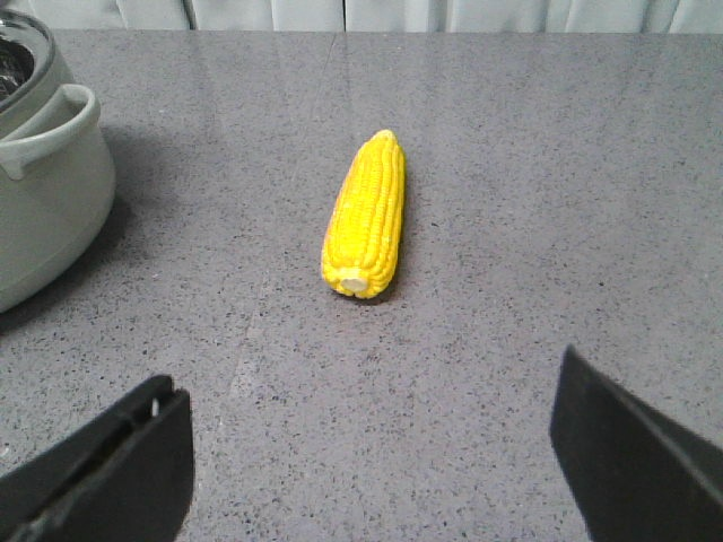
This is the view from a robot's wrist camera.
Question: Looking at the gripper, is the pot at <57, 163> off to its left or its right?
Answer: Left

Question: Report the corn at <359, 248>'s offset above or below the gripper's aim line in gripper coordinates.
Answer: Down: 5.0 centimetres

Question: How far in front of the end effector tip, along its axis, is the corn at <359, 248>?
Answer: 24.0 centimetres

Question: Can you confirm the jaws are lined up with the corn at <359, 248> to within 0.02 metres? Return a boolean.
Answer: False

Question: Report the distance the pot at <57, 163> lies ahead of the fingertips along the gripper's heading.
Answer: 25.1 centimetres

